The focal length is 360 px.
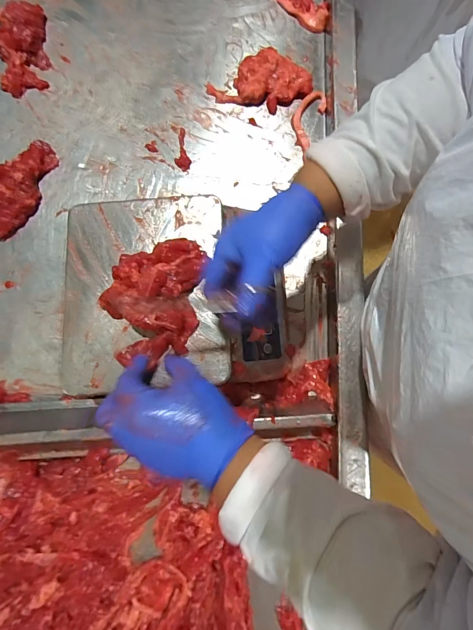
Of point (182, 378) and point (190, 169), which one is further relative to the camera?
point (190, 169)

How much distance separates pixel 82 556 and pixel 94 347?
27.9 cm

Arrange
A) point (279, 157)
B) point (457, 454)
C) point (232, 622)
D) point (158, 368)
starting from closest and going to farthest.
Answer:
1. point (457, 454)
2. point (158, 368)
3. point (232, 622)
4. point (279, 157)

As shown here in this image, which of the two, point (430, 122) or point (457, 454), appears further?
point (430, 122)

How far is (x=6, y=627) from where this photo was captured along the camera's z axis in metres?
0.493

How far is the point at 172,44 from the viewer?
58.6 centimetres

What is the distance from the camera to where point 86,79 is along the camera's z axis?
1.946ft

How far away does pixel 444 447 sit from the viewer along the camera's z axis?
0.649 ft

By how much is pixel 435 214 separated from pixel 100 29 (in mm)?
689

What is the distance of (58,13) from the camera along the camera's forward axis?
0.606 meters

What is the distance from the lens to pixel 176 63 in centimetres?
58.1

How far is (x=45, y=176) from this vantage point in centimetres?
58.0

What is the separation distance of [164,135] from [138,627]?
67.7 cm

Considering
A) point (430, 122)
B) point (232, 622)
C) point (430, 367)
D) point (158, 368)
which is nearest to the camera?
point (430, 367)

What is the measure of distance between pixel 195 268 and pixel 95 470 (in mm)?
309

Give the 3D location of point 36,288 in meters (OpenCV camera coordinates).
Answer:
(-0.301, -0.046, 0.566)

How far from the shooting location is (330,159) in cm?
30.5

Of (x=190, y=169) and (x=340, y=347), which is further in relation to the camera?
(x=190, y=169)

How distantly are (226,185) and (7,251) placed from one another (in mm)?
355

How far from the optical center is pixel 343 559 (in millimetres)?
257

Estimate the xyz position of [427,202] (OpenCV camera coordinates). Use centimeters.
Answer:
(14.3, -8.5, 24.8)

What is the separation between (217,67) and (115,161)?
0.238m

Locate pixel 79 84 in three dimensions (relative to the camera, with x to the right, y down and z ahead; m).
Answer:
(-0.269, -0.398, 0.593)
